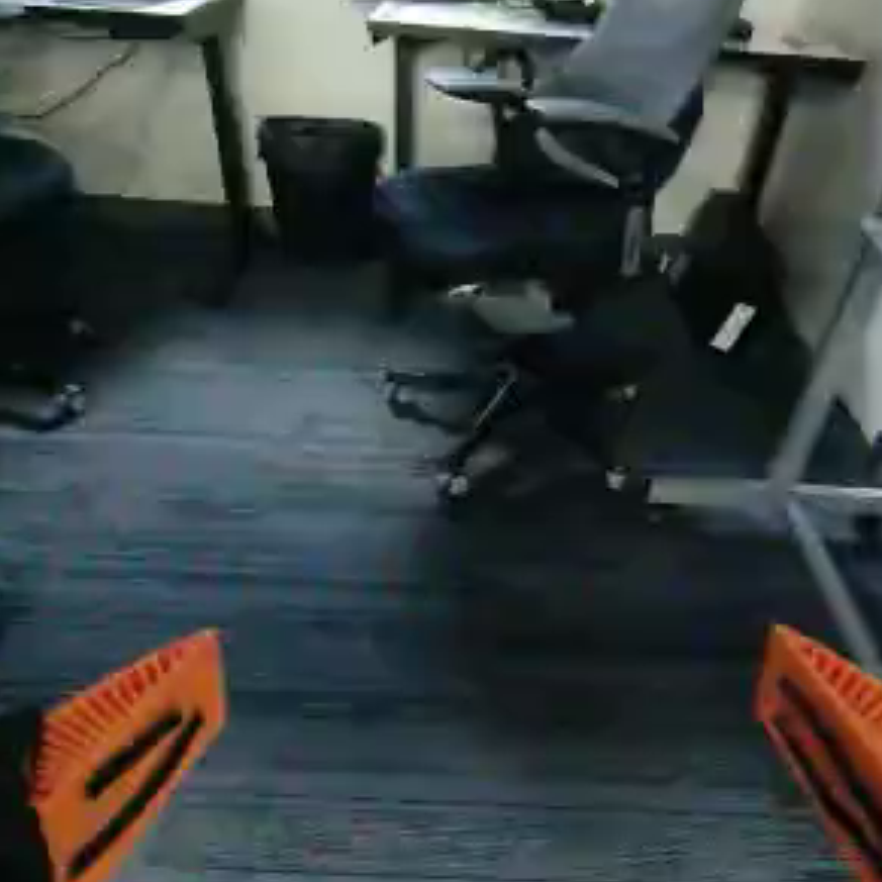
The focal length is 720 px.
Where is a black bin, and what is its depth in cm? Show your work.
Pixel: (322, 159)
Edges: (315, 258), (322, 119)
Apparent size = √((322 − 315)² + (258 − 119)²) = 139 px
Physical size ≈ 41.8 cm
Depth = focal length × physical size ÷ apparent size = 720 × 41.8 ÷ 139 = 216.5 cm
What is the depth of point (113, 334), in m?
1.98
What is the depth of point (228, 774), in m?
1.07
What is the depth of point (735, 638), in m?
1.32
